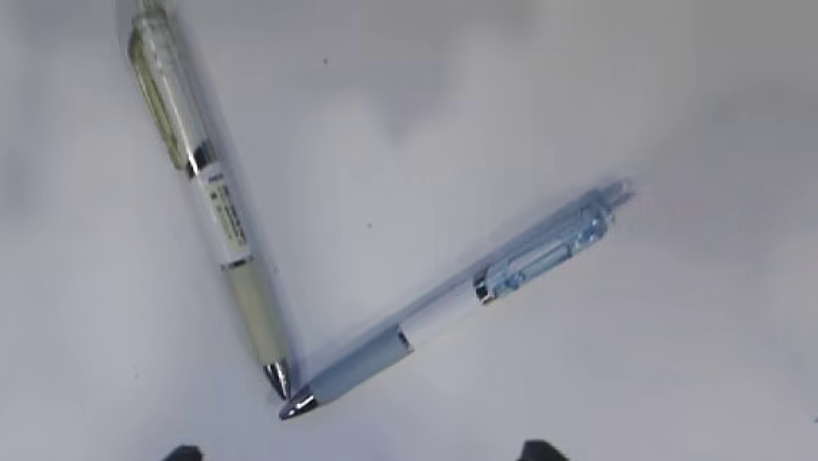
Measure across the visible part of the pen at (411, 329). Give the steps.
True span ~ 14.8 cm
Opposite edges: (281, 412), (632, 192)
Span in the image = sqrt((632 - 281)**2 + (412 - 192)**2) = 414 px
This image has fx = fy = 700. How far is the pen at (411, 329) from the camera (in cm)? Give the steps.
Distance = focal length * true span / span in the image = 700 * 14.8 / 414 = 25.0 cm
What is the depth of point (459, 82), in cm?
23.5
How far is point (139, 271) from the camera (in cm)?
25.0
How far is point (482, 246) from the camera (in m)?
0.251
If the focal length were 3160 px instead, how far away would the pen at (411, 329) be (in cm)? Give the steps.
Distance = focal length * true span / span in the image = 3160 * 14.8 / 414 = 113.0 cm
